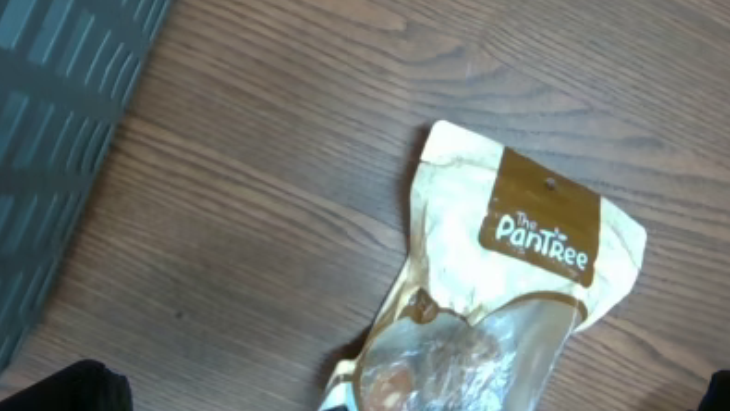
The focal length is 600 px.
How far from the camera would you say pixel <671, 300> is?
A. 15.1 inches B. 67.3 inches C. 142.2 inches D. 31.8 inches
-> A
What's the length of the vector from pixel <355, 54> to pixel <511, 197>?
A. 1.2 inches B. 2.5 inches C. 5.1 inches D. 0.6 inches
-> C
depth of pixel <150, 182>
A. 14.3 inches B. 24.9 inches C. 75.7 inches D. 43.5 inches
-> A
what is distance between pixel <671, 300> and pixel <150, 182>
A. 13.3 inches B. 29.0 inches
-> A
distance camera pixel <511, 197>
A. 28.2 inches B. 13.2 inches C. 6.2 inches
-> B
